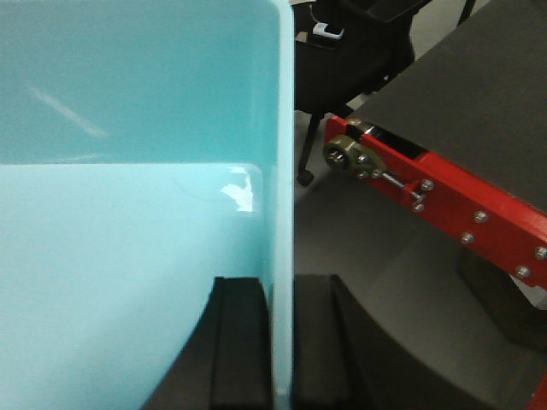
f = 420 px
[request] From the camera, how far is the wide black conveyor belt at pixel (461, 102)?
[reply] 67.5 cm.
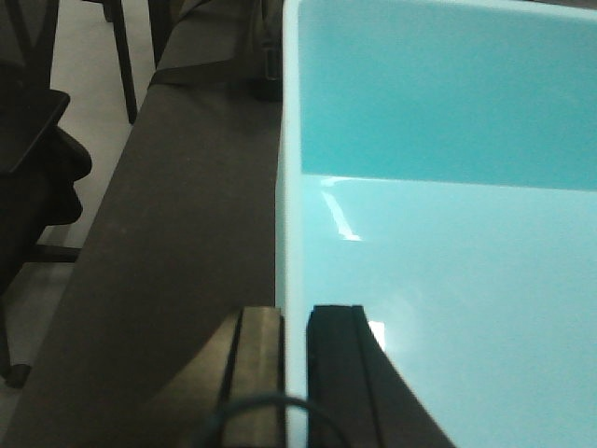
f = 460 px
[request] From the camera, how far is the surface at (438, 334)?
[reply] 21.4 cm.
